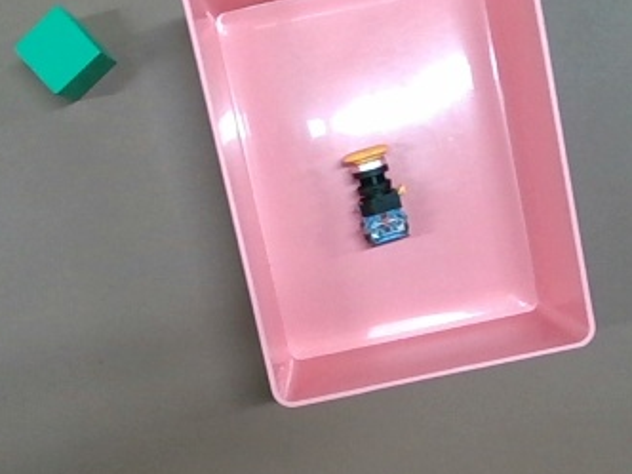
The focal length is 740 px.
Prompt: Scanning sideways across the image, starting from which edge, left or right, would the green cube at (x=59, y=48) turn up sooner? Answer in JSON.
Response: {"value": "left"}

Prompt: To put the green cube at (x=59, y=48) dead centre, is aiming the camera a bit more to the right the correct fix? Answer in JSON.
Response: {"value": "no"}

